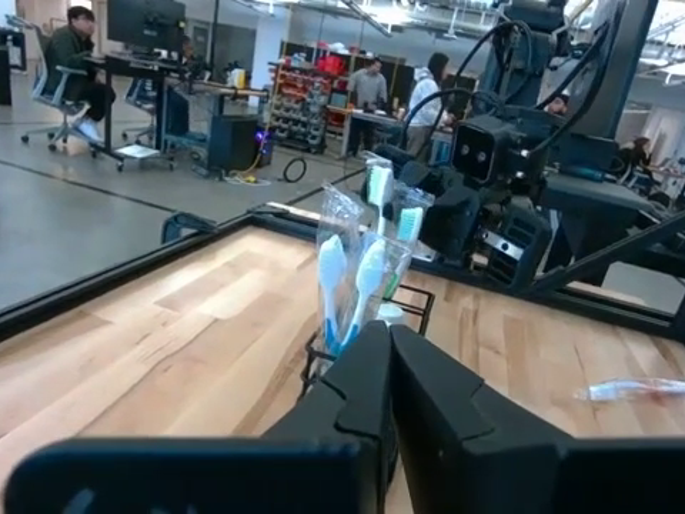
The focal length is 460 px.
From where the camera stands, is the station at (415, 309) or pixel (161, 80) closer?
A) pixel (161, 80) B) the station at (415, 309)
B) the station at (415, 309)
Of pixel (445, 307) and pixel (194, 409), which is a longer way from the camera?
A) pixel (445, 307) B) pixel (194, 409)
A) pixel (445, 307)
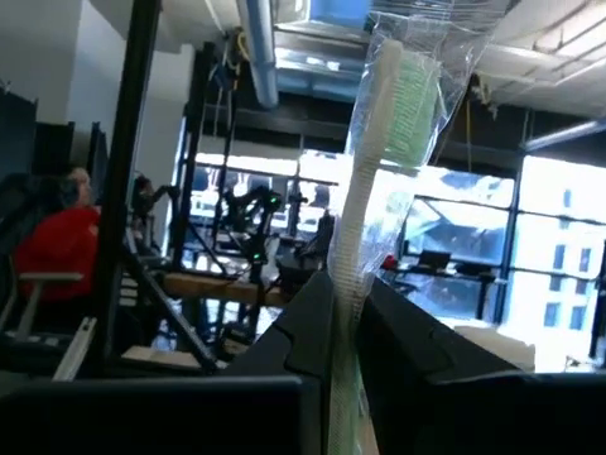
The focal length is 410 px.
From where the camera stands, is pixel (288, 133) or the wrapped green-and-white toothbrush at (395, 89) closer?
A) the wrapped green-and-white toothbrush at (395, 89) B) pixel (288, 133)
A) the wrapped green-and-white toothbrush at (395, 89)
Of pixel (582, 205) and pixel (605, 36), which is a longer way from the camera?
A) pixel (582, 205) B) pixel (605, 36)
A) pixel (582, 205)
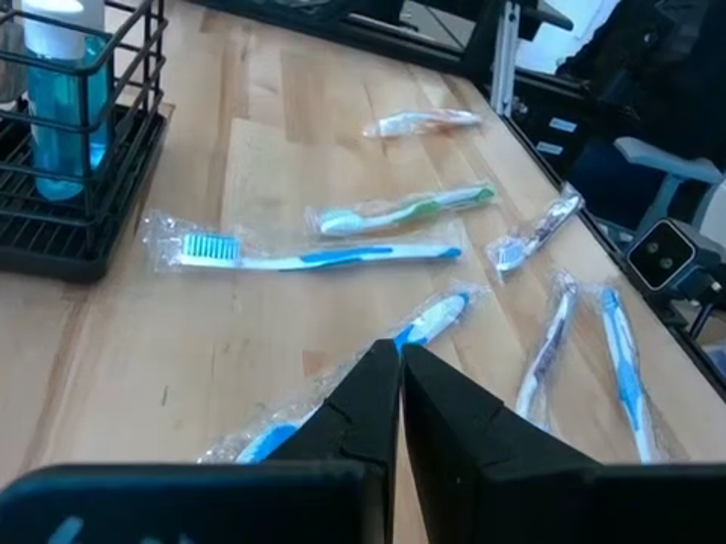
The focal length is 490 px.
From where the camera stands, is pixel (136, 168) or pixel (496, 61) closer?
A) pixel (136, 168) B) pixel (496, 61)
A) pixel (136, 168)
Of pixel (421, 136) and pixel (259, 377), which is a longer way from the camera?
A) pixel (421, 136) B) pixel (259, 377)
A) pixel (421, 136)
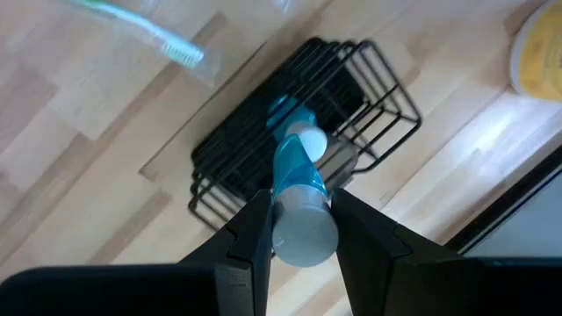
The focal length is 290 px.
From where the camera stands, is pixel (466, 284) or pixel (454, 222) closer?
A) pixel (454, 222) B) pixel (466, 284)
B) pixel (466, 284)
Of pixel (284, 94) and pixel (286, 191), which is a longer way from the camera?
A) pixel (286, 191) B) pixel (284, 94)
B) pixel (284, 94)
